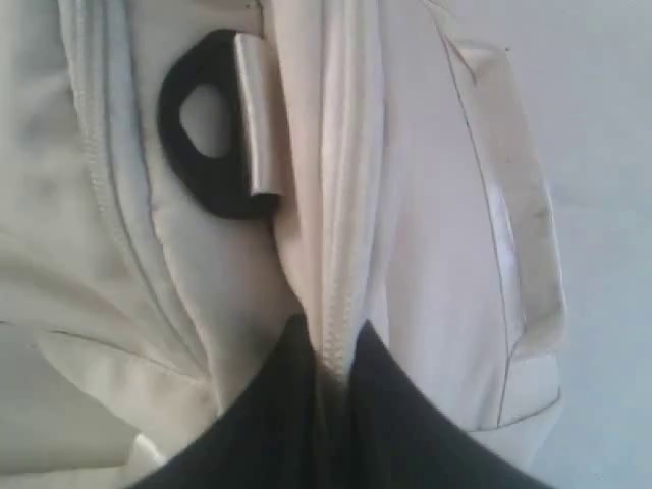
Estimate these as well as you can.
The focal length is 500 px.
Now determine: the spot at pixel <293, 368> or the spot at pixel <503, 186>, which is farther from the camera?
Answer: the spot at pixel <503, 186>
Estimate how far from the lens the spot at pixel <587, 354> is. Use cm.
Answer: 25.0cm
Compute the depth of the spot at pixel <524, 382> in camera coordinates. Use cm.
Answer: 24.2cm
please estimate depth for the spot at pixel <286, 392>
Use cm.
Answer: 8.4cm
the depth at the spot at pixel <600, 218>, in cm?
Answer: 25.6cm
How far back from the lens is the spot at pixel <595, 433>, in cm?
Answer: 24.6cm
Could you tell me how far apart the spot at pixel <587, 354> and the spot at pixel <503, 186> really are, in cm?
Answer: 9.2cm
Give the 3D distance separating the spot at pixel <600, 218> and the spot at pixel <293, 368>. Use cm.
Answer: 22.1cm
